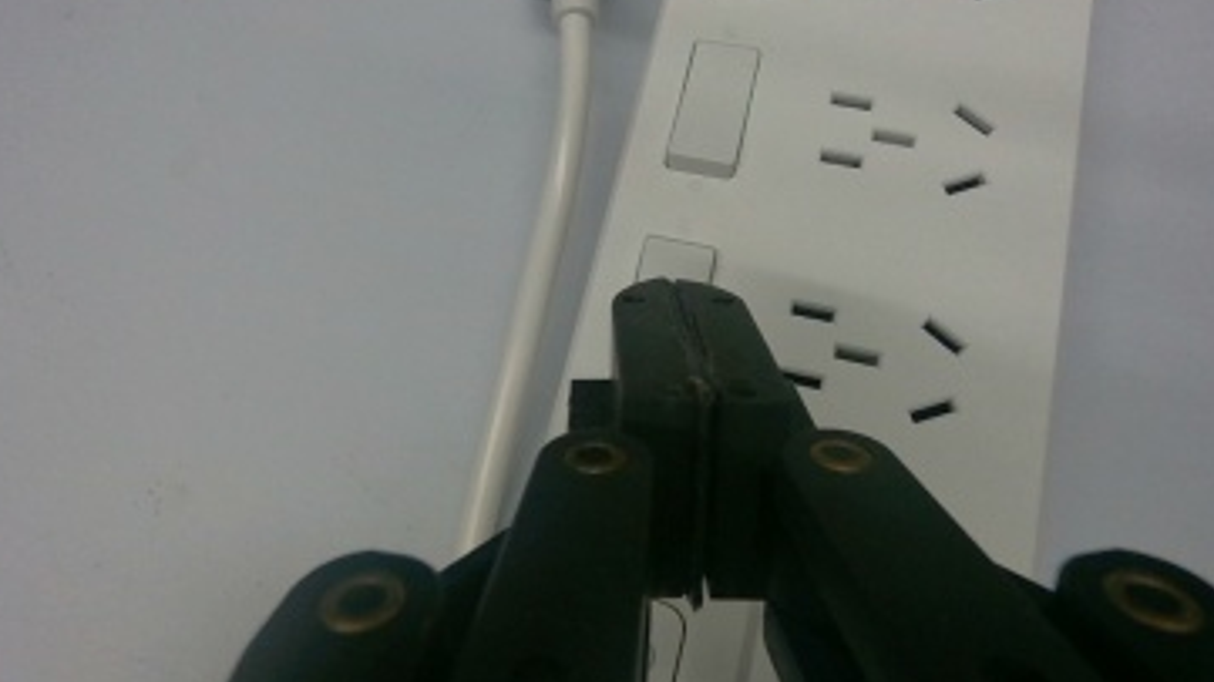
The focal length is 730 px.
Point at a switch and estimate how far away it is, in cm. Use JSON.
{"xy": [704, 142], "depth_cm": 14.3}
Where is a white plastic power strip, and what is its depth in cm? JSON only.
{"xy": [849, 166], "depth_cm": 14.0}
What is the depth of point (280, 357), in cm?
17.0
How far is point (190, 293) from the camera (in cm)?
17.7
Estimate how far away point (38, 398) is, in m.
0.174
